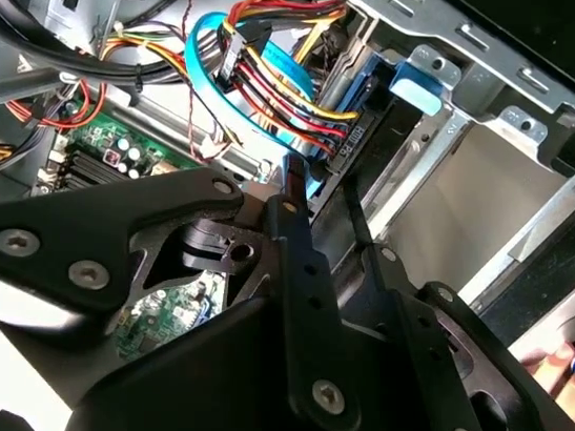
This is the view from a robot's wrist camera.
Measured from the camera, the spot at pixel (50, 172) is 12 inches away.
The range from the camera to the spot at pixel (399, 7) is 5 inches.
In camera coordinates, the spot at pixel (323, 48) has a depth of 10 inches.
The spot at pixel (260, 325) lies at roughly 3 inches from the camera.
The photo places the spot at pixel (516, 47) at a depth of 5 inches.
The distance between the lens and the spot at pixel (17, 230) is 3 inches.
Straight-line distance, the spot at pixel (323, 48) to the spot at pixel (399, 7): 6 inches.
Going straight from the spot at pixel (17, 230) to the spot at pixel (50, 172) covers 10 inches.
